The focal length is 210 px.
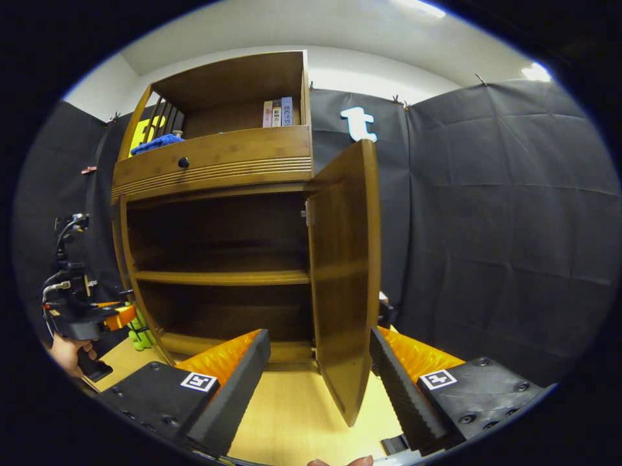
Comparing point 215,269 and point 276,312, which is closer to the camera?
point 215,269

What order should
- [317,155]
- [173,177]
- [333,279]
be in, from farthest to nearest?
[317,155], [173,177], [333,279]

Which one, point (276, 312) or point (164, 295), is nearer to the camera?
point (164, 295)

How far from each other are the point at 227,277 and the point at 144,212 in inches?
17.19

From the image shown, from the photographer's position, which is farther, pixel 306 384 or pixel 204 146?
pixel 306 384

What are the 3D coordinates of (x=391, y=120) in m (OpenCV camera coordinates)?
(0.504, -0.817, 1.066)

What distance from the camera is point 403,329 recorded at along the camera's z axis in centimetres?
110.4

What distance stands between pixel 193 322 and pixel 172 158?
677 millimetres

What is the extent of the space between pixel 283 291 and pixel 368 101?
135.4 cm

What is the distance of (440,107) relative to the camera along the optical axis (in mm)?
808

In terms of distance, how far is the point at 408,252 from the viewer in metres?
1.13

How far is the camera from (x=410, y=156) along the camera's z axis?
3.583 feet

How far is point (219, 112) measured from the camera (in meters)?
0.75

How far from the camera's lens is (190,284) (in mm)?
442

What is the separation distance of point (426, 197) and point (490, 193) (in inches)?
15.68

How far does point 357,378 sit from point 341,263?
0.16 meters

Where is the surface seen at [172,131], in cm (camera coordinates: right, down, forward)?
(-56.5, -47.4, 60.4)

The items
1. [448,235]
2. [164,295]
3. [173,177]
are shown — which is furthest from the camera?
[448,235]

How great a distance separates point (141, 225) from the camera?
52.7cm

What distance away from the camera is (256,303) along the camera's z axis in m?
0.84

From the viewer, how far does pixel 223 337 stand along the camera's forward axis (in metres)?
0.58

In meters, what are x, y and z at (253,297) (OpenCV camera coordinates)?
(-0.254, 0.316, 0.838)

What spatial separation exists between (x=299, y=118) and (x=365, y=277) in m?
0.73
